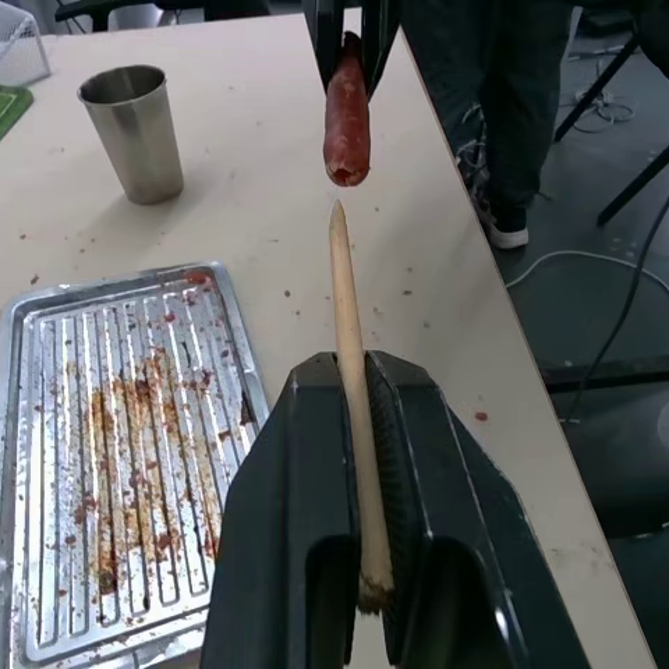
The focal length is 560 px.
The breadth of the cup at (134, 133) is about 5.1 cm.
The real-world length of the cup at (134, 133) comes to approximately 9.9 cm.
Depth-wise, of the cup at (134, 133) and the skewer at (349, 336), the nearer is the skewer.
